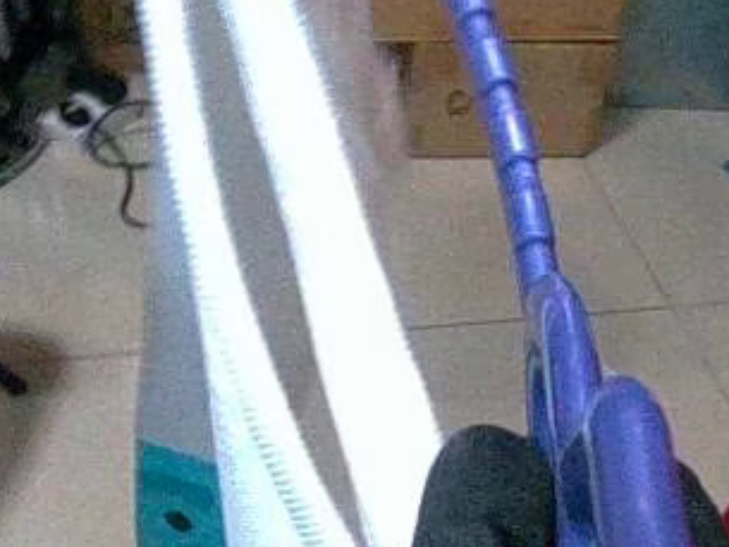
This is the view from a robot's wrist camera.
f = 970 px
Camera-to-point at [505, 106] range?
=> ~134 mm.
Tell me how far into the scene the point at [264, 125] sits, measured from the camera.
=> ~115 mm.
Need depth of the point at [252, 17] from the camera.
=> ~115 mm.
